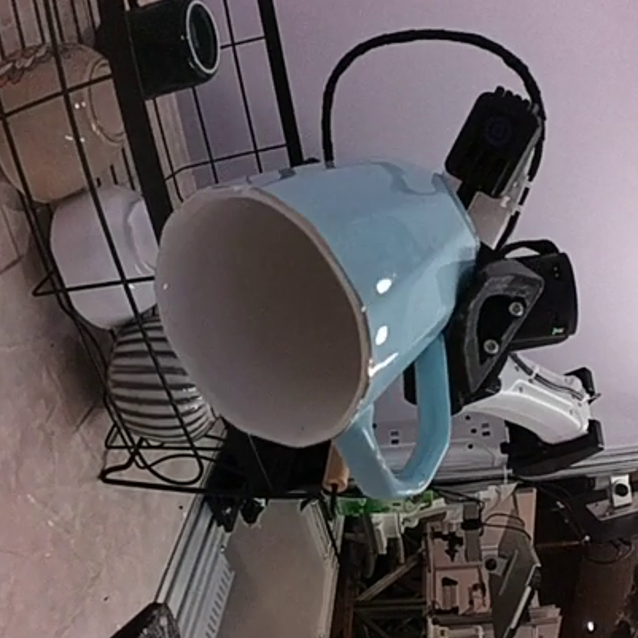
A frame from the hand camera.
Panning which way, left or right, would carry the striped dish near (148, 412) out of view before it ever reaches the centre?
Answer: right
If this photo were flipped left to right, which half would the striped dish near (148, 412) appear in, left or right?
Answer: right
